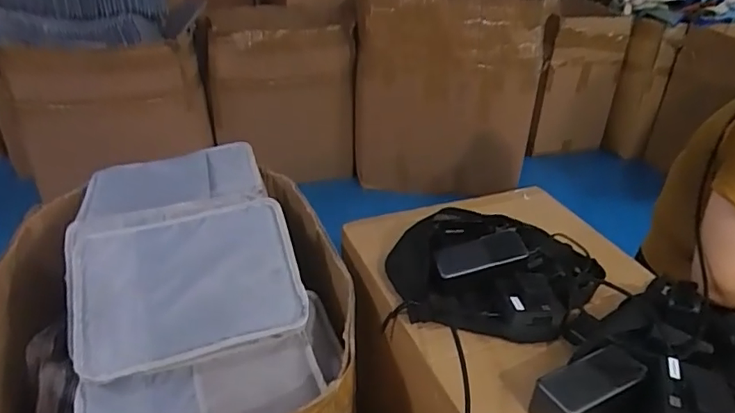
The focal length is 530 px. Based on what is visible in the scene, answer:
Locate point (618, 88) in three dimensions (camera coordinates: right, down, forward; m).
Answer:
(1.216, -0.571, 2.531)

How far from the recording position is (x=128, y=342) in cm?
71.2

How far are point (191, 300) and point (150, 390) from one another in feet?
0.415

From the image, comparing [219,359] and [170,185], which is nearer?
[219,359]

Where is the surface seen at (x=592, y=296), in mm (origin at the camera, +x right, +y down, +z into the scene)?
(321, 129, 749)

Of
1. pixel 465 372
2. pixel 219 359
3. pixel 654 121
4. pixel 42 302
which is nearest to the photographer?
pixel 465 372

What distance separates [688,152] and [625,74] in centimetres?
176.0

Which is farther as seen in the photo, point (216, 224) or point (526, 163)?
point (526, 163)

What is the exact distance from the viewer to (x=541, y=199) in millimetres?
963

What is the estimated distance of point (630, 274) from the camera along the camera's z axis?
78.9 centimetres

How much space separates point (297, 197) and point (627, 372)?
60.1cm

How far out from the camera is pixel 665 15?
7.424 ft

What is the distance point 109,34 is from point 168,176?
106.1 cm

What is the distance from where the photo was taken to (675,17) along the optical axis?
2.230 meters

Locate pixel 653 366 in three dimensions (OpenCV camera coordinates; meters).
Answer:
(0.317, 0.177, 0.577)

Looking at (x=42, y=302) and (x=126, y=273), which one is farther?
(x=42, y=302)

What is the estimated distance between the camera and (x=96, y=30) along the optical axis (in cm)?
182.1

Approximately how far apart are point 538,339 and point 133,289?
0.560 m

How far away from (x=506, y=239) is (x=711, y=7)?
212.9 cm

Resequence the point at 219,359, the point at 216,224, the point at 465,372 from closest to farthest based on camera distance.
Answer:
the point at 465,372
the point at 219,359
the point at 216,224

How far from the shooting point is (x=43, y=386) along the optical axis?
77.7cm

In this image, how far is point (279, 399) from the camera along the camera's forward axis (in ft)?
2.219

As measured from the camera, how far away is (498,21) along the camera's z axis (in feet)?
6.106
